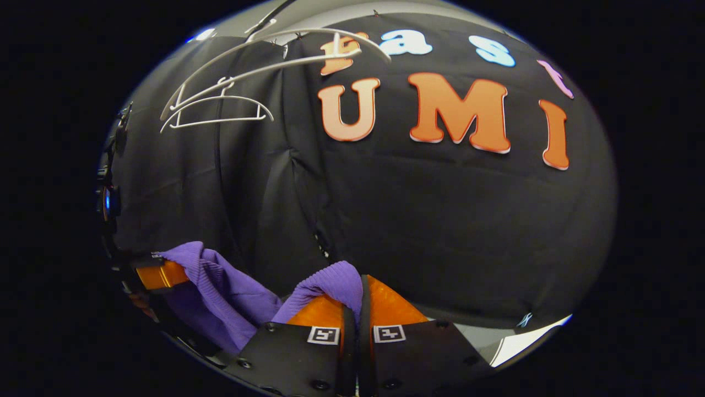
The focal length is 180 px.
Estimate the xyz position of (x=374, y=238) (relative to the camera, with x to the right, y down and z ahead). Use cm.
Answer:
(10.1, 20.3, 86.1)

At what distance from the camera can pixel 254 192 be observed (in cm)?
84.9

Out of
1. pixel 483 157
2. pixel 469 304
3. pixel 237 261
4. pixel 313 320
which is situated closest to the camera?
pixel 313 320

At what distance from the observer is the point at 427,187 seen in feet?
2.103

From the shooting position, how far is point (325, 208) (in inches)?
38.81

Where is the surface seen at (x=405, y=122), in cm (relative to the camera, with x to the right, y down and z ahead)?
(20.1, -35.5, 60.1)

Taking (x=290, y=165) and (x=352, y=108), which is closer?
(x=352, y=108)

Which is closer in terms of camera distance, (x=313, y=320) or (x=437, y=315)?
(x=313, y=320)

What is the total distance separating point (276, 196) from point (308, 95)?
66.6 cm

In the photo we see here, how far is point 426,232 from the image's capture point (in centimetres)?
69.7

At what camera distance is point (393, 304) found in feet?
0.302

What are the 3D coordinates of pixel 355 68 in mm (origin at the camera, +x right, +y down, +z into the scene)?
(6, -701, 591)

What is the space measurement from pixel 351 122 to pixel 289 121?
1.248 ft

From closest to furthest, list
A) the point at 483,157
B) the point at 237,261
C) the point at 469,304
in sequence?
the point at 483,157 < the point at 469,304 < the point at 237,261

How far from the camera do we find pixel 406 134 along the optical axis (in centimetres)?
61.9

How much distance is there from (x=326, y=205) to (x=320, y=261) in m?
0.509

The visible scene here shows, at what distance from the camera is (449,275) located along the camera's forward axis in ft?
2.238

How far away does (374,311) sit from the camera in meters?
0.085

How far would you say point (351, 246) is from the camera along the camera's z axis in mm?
970

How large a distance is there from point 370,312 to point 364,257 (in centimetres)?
90.3

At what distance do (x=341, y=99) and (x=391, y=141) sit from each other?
1.118 feet

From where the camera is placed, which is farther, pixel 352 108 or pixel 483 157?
pixel 352 108

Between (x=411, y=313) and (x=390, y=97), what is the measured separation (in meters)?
0.765
